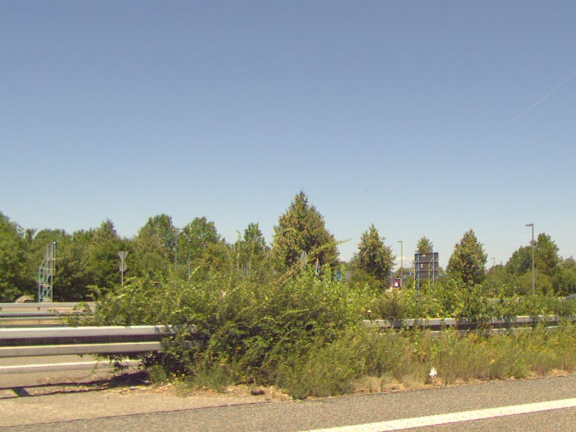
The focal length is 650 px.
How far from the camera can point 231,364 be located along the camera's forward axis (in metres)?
7.81

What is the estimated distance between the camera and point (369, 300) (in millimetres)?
9617

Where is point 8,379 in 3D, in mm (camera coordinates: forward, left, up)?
(8098, 3528, -1987)

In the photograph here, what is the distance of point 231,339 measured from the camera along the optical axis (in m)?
8.08

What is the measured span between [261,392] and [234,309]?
117 centimetres

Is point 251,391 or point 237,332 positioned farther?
point 237,332

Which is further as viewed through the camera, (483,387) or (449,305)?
(449,305)

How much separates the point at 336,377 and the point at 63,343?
3.19m

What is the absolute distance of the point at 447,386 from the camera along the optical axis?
7.85 meters

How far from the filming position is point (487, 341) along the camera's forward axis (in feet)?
32.5

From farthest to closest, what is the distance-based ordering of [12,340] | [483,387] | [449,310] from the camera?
[449,310]
[483,387]
[12,340]

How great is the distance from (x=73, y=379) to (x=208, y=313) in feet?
6.28

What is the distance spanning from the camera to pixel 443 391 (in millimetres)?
7593

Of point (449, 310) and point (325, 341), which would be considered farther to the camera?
point (449, 310)

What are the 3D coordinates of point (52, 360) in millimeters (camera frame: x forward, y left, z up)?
(10328, 3772, -2234)

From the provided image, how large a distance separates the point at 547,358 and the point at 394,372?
288 cm

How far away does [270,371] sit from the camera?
307 inches

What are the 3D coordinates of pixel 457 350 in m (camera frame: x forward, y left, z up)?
(8.91, -2.38, -1.81)

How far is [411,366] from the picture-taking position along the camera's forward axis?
8.40 m

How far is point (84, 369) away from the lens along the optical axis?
29.9ft

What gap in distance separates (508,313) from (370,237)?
152 ft

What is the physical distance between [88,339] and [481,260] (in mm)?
67552

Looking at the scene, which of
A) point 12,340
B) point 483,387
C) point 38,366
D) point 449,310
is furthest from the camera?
point 449,310
